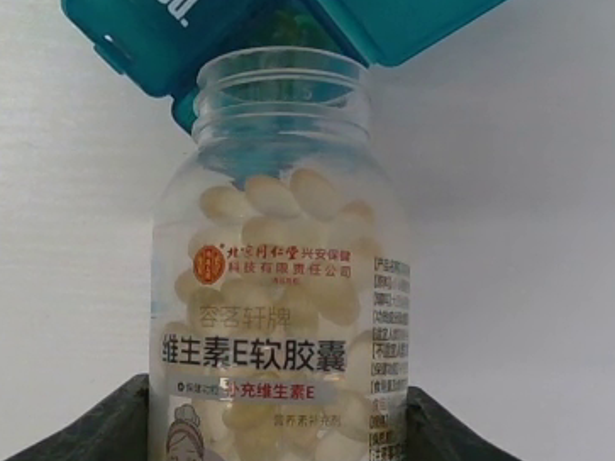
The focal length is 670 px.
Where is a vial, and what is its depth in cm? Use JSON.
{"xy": [280, 275], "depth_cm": 10.8}
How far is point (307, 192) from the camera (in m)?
0.11
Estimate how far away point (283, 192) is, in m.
0.11
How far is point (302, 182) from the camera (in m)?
0.11
